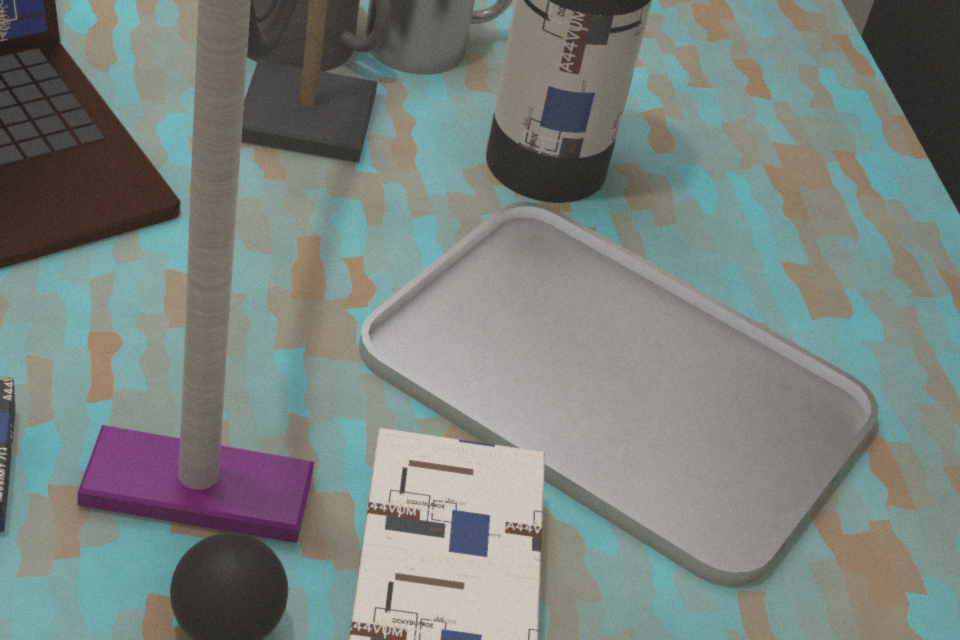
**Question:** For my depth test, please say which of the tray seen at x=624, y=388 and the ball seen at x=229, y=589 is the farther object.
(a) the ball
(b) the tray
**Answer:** b

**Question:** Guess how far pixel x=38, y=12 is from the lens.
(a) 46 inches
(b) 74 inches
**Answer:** a

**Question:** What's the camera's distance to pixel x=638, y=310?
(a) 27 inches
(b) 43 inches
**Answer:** b

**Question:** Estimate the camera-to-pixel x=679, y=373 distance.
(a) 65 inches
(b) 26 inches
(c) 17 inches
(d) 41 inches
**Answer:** d

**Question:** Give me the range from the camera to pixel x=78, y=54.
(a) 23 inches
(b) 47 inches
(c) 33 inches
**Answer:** b

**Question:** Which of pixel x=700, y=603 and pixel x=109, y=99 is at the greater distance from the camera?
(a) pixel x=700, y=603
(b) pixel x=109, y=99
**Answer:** b

